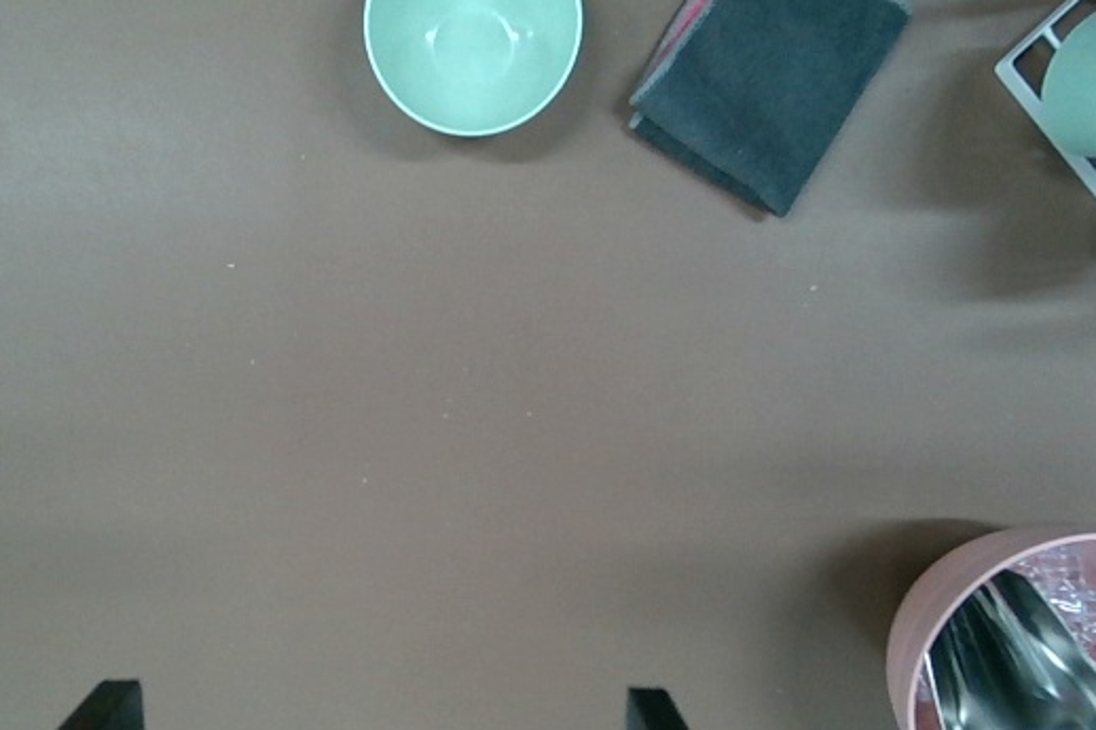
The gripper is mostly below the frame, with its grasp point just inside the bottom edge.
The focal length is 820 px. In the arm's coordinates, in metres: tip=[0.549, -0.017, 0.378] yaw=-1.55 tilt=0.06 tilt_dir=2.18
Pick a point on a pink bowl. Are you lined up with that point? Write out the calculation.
Pink bowl: at (1025, 551)
Going straight down, the gripper lands at: (450, 413)
Error right in the image ~ 0.317 m
Error up in the image ~ -0.063 m
Image right, in the arm's axes = (cos(yaw), sin(yaw)) = (cos(-1.55), sin(-1.55)) = (0.021, -1.000)
Image up, in the arm's axes = (-sin(yaw), cos(yaw)) = (1.000, 0.021)
Move = error right * image right + error up * image up = 0.317 * (0.021, -1.000) + (-0.063) * (1.000, 0.021) = (-0.056, -0.318) m
New position = tip + move = (0.549, -0.017) + (-0.056, -0.318) = (0.493, -0.335) m
Distance to move = sqrt((-0.056)**2 + (-0.318)**2) = 0.323 m
Lined up (within 0.02 m)? 0.323 >= 0.02, so no
